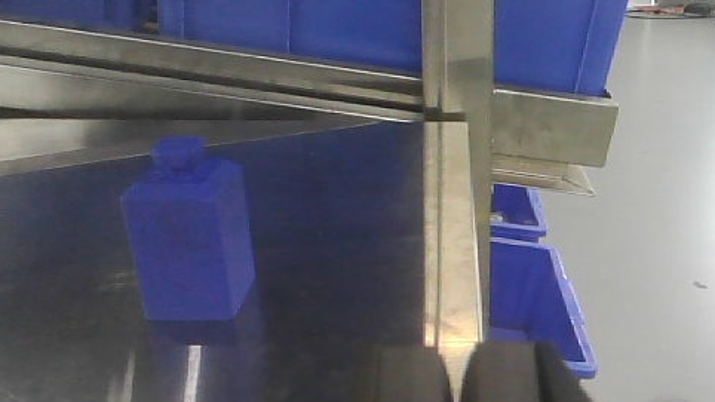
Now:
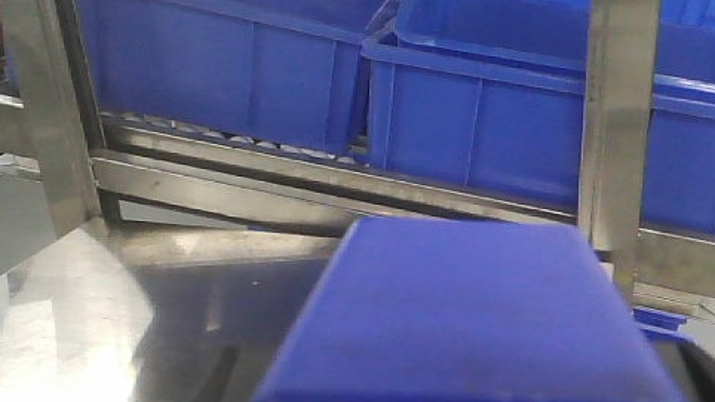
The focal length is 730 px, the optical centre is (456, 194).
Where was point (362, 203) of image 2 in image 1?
[155, 78]
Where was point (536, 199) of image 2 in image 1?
[374, 64]
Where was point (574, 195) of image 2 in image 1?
[419, 55]
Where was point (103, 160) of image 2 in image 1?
out of view
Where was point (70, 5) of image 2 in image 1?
out of view
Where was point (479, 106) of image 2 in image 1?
out of view
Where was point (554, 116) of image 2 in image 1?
out of view
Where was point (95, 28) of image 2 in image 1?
out of view
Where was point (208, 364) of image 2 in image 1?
out of view
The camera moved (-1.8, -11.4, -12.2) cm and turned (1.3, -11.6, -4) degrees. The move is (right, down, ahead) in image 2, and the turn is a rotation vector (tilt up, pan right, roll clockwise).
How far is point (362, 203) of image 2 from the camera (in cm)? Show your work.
In image 1: (155, 78)
Lens distortion: small
Corrected for the turn = (155, 78) rotated by (-1.3, 11.6, 4) degrees = (325, 87)
Shift in y = 87 - 203 = -116 px
Pixels from centre = 87 - 194 = -107 px
Depth = (focal length * move down - pixels from centre * move ahead) / shift = (730 * (-11.4) - (-107) * (-12.2)) / (-116) = (-8322 - 1305.4) / (-116) = -9627.4 / (-116) = 83.0 cm
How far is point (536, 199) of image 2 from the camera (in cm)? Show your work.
In image 1: (374, 64)
Lens distortion: small
Corrected for the turn = (374, 64) rotated by (-1.3, 11.6, 4) degrees = (531, 81)
Shift in y = 81 - 199 = -118 px
Pixels from centre = 81 - 194 = -113 px
Depth = (focal length * move down - pixels from centre * move ahead) / shift = (730 * (-11.4) - (-113) * (-12.2)) / (-118) = (-8322 - 1378.6) / (-118) = -9700.6 / (-118) = 82.2 cm
